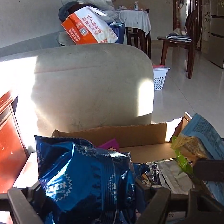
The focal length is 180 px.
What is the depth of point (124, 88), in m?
0.338
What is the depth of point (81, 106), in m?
0.371
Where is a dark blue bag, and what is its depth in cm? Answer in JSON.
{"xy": [85, 181], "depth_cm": 10.1}
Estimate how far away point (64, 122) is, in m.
0.398
